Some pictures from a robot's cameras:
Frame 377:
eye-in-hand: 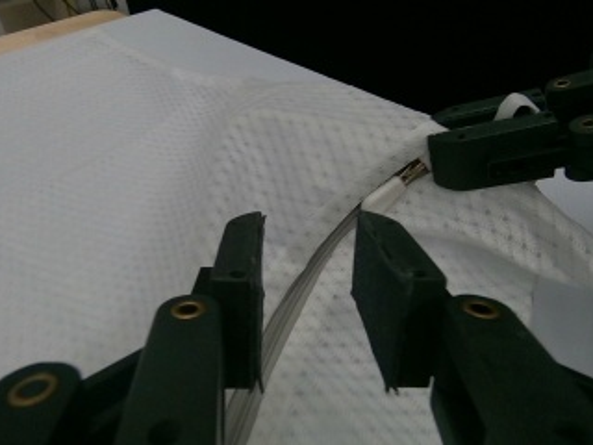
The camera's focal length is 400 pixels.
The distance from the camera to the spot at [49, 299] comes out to 186 mm.
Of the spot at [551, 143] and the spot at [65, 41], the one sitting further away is the spot at [65, 41].
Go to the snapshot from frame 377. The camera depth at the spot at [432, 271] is 75 mm.
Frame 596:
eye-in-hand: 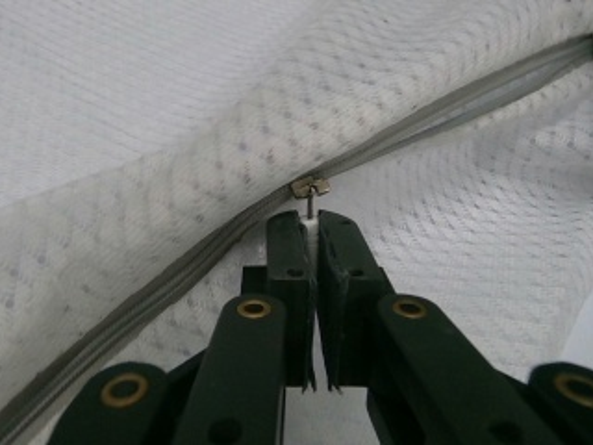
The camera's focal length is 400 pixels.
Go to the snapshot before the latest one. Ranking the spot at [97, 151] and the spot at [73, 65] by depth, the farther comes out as the spot at [73, 65].
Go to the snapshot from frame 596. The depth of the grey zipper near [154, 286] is 98 mm.
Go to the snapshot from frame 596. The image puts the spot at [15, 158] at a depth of 136 mm.
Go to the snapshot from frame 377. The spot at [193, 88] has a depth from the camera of 336 mm.
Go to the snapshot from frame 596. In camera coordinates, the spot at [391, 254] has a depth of 136 mm.
